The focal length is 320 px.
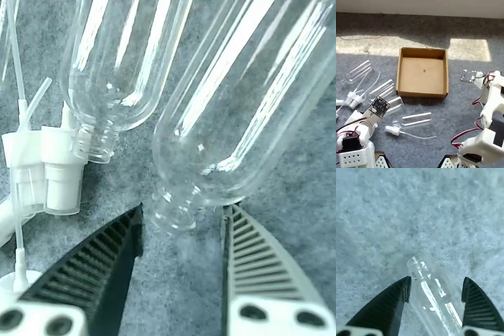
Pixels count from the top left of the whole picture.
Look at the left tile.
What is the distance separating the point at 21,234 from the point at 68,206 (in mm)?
33

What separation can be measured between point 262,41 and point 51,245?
4.98 inches

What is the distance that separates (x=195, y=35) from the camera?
12.0 cm

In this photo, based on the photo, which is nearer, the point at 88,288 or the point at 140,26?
the point at 88,288

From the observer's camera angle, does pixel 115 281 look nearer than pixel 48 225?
Yes

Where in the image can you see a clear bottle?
[242,105]

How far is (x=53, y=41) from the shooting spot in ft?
0.466

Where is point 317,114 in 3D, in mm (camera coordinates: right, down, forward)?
(49, -18, 107)

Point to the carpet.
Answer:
[333, 161]

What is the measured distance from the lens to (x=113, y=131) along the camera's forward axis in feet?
0.440

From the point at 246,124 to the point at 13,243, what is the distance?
0.131 metres

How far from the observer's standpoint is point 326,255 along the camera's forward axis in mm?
109

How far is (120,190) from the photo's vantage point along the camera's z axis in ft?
0.442

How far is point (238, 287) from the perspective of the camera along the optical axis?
8.3cm

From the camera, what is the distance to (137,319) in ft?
0.446

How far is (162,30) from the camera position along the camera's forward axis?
12.4 centimetres

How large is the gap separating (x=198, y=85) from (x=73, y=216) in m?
0.081

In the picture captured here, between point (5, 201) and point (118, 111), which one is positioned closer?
point (118, 111)

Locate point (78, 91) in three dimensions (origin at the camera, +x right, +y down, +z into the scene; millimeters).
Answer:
(-40, -34, 138)
